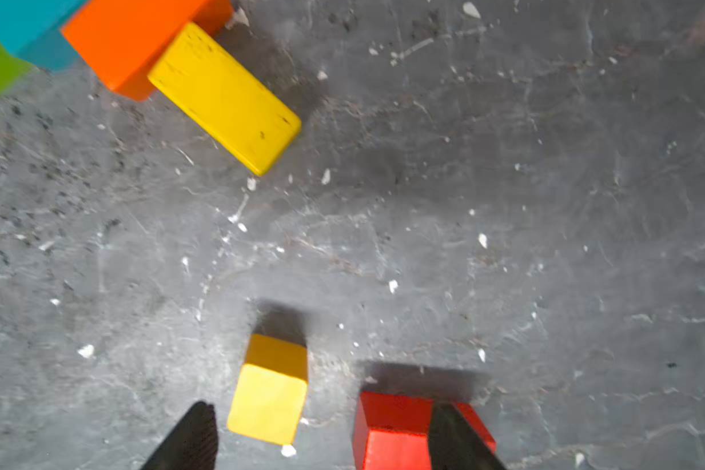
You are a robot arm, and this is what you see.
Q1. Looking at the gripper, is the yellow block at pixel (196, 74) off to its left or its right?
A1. Left

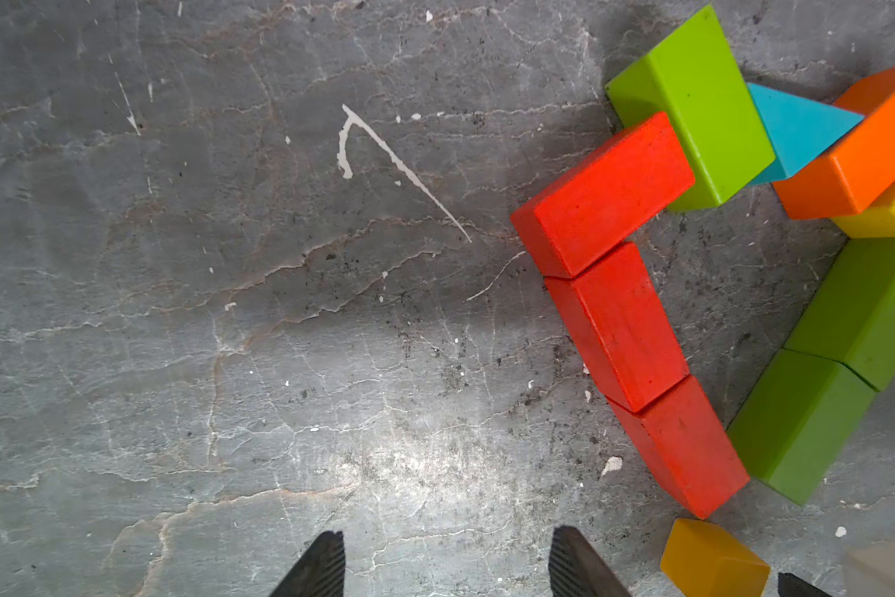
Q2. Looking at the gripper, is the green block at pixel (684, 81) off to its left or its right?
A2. Right

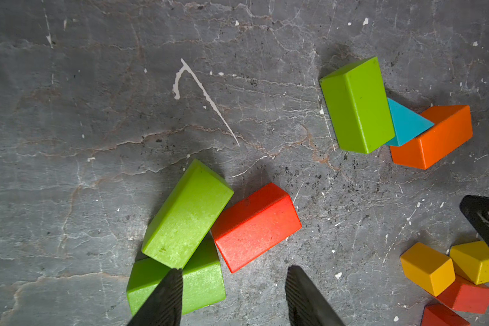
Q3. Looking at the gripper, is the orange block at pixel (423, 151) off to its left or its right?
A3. Right

